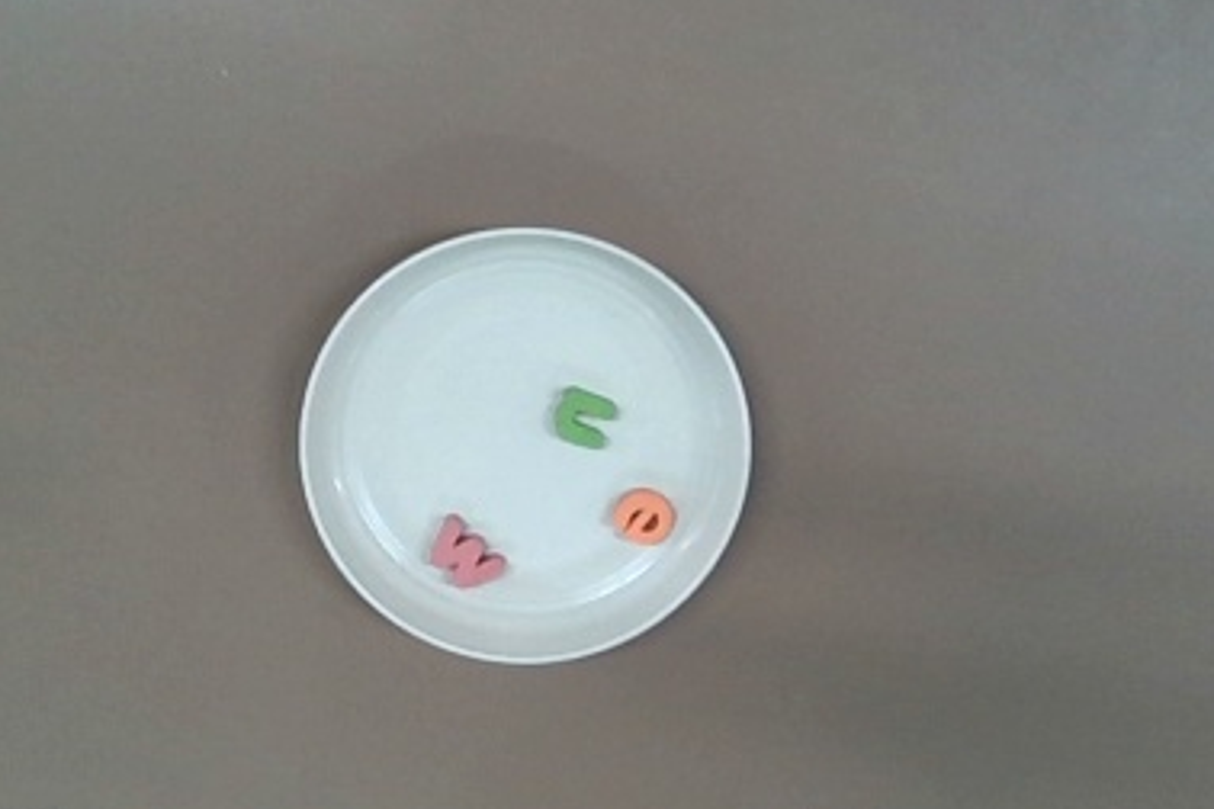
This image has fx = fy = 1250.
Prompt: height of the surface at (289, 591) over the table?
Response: 0.0 inches

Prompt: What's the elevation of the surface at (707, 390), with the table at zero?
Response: 0.6 inches

